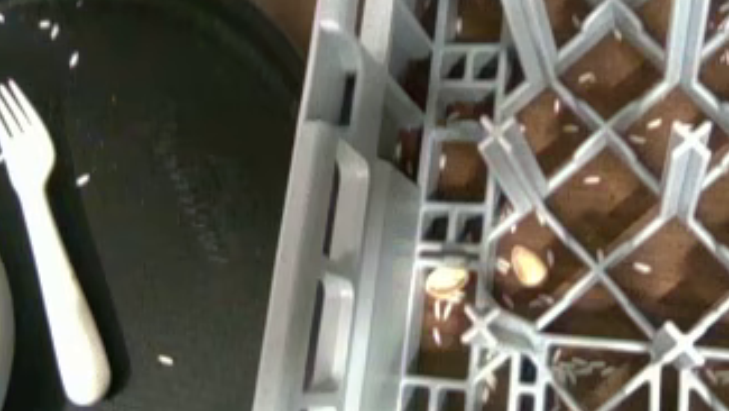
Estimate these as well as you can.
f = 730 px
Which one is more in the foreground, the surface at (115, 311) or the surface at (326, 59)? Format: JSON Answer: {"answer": "surface at (326, 59)"}
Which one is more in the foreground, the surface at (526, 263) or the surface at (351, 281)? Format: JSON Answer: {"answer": "surface at (351, 281)"}
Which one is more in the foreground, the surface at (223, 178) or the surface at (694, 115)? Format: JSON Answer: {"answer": "surface at (694, 115)"}
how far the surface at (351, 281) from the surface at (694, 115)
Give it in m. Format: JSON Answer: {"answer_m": 0.149}
